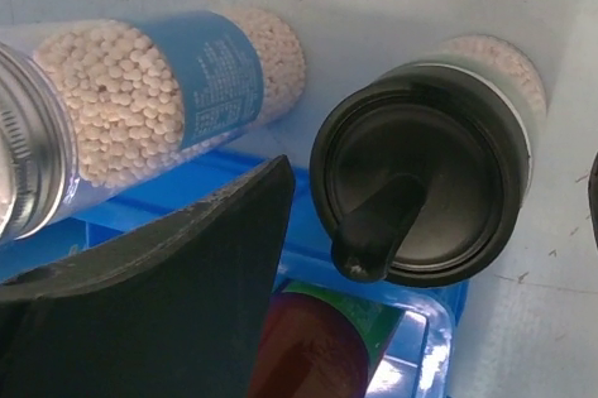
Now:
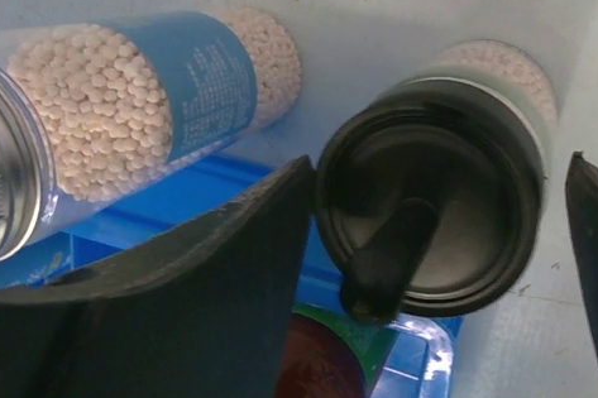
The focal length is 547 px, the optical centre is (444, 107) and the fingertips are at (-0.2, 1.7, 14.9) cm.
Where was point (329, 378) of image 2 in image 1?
[333, 352]
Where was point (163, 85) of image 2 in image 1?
[176, 75]
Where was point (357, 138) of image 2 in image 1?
[351, 117]
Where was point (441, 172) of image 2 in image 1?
[429, 148]
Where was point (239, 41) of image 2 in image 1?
[246, 37]
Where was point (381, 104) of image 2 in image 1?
[373, 85]
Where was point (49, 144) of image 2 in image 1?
[72, 131]
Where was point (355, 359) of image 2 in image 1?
[359, 337]
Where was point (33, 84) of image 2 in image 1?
[54, 76]
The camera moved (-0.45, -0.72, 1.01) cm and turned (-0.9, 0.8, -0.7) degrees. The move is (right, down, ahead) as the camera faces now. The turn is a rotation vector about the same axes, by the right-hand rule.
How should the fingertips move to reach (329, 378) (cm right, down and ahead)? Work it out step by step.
In image 1: (333, 352)
Lens distortion: small
With the camera's turn undone = (333, 352) rotated by (0.9, -0.8, 0.7) degrees = (323, 341)
Disparity in y = 341 − 378 = -37 px
Pixels from centre = 341 − 107 = 234 px
Depth = (focal length × move down − pixels from centre × move ahead) / disparity = (547 × (-0.72) − 234 × 1.01) / (-37) = (-393.84 − 236.34) / (-37) = -630.18 / (-37) = 17.0 cm
Right of the camera = (x − centre x) × depth / focal length = (329 − 444) × 17.0 / 547 = -3.6 cm
Down from the camera = (y − centre y) × depth / focal length = (378 − 107) × 17.0 / 547 = 8.4 cm
From the fingertips = (right, down, depth) − fingertips = (-3.6, 8.4, 17.0) − (-0.2, 1.7, 14.9) = (-3.4, 6.7, 2.1) cm
Between the fingers? no
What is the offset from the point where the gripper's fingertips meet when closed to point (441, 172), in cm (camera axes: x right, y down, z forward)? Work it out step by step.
In image 1: (429, 148)
Lens distortion: small
With the camera's turn undone = (429, 148) rotated by (0.9, -0.8, 0.7) degrees = (421, 139)
Disparity in y = 139 − 172 = -33 px
Pixels from centre = 139 − 107 = 32 px
Depth = (focal length × move down − pixels from centre × move ahead) / disparity = (547 × (-0.72) − 32 × 1.01) / (-33) = (-393.84 − 32.32) / (-33) = -426.16 / (-33) = 12.9 cm
Right of the camera = (x − centre x) × depth / focal length = (441 − 444) × 12.9 / 547 = -0.1 cm
Down from the camera = (y − centre y) × depth / focal length = (172 − 107) × 12.9 / 547 = 1.5 cm
From the fingertips = (right, down, depth) − fingertips = (-0.1, 1.5, 12.9) − (-0.2, 1.7, 14.9) = (0.1, -0.2, -2.0) cm
Between the fingers? maybe
